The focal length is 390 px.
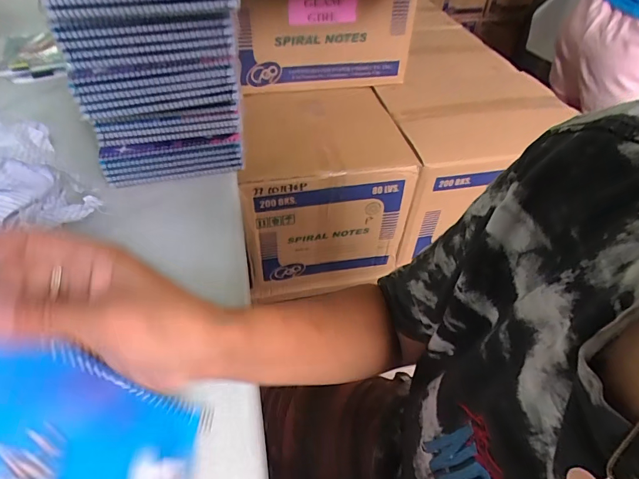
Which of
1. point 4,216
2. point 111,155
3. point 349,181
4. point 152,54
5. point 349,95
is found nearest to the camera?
point 4,216

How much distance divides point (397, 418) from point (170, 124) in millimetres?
478

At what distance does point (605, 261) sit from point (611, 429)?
0.073 metres

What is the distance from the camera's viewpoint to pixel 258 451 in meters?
0.333

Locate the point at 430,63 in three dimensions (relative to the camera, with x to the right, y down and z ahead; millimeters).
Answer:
(288, -456, 1004)

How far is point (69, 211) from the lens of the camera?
1.469 feet

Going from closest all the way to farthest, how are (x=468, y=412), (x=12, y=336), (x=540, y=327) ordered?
(x=12, y=336)
(x=540, y=327)
(x=468, y=412)

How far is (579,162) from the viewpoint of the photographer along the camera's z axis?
206mm

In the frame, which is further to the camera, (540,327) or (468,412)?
(468,412)

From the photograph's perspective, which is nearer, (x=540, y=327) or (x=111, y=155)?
(x=540, y=327)

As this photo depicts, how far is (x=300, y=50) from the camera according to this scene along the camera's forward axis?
817 millimetres

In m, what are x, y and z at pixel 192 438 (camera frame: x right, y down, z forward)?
(-0.092, 0.144, 0.280)

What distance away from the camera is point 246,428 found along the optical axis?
1.117ft

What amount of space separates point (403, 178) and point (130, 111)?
1.486ft

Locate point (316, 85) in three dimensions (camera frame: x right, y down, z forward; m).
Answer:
(-0.007, -0.344, 0.867)

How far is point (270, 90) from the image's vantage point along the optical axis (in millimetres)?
857

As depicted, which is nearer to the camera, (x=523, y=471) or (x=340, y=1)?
(x=523, y=471)

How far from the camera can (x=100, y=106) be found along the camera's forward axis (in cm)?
48.3

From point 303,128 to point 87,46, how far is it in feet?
1.606

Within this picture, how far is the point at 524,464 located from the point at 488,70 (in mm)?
1015

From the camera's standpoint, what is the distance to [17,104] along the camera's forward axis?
77.8 cm

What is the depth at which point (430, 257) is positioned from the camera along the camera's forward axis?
12.00 inches

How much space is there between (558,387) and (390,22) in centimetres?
80.1
